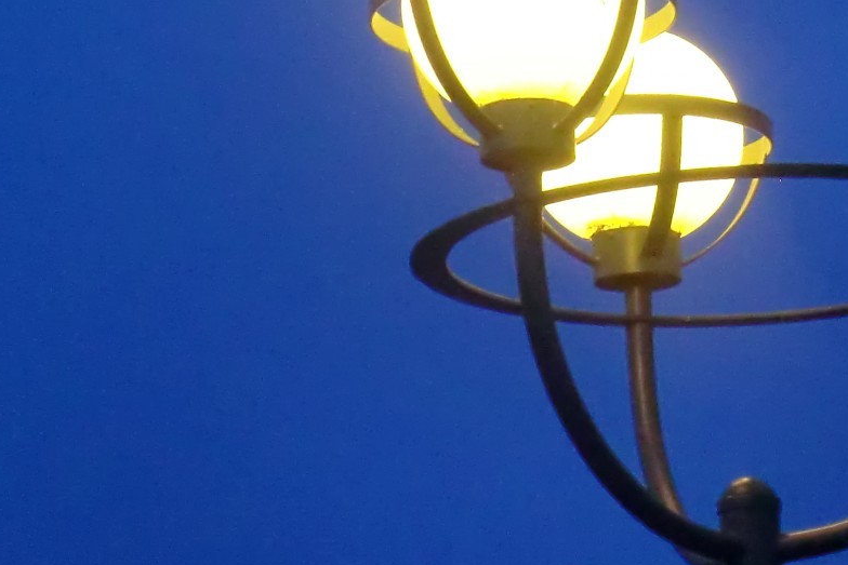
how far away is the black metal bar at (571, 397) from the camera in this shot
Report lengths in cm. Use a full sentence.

Relative to the camera, the black metal bar at (571, 397) sits at a depth of 420.3 cm.

